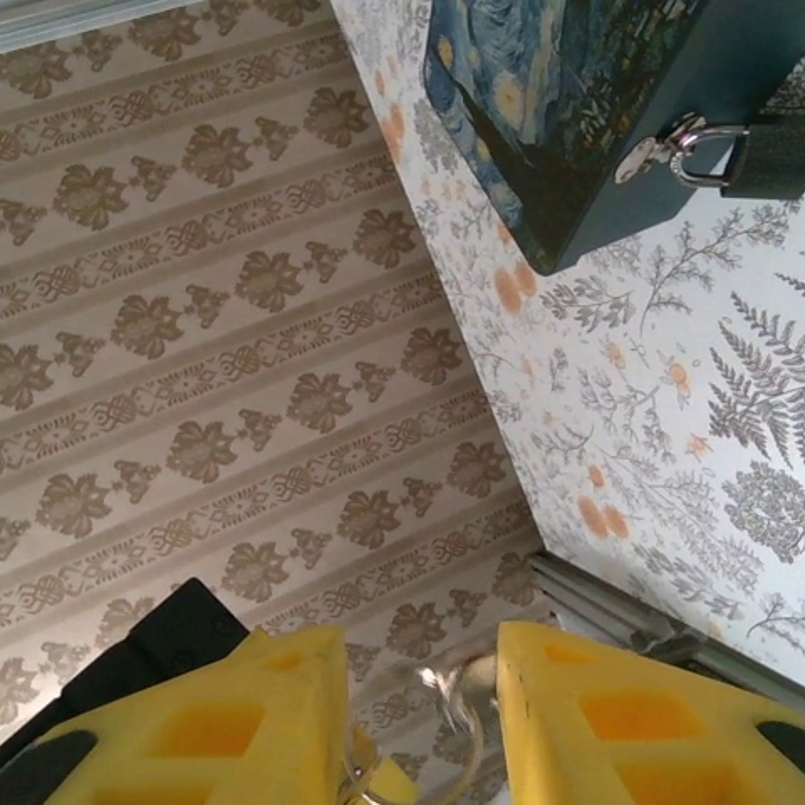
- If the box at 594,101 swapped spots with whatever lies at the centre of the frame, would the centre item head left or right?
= right
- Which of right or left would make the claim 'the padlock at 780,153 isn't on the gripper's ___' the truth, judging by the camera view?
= left
